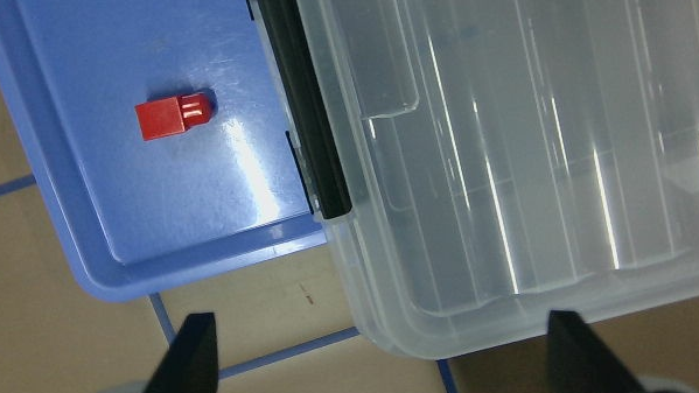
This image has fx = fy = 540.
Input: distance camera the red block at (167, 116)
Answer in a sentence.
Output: The depth is 457mm.
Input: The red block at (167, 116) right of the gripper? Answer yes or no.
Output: no
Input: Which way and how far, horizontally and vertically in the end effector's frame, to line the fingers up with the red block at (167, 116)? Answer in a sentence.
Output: Shift 161mm left and 32mm up.
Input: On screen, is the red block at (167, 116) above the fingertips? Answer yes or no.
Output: Yes.
